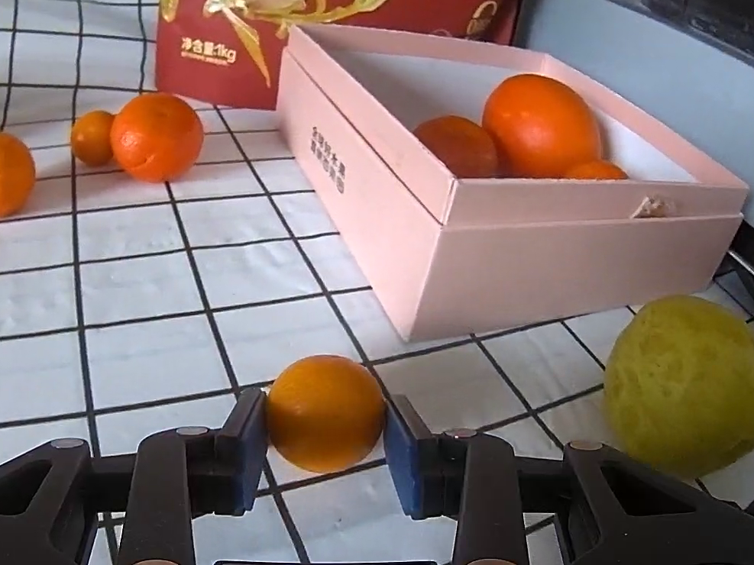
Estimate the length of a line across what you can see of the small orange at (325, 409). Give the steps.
True size: about 3.0 cm
Endpoints: (325, 355), (325, 472)
Size in pixels = 472 - 355 = 117 px
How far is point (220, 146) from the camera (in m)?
0.321
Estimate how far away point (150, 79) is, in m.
0.377
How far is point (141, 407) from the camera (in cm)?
16.8
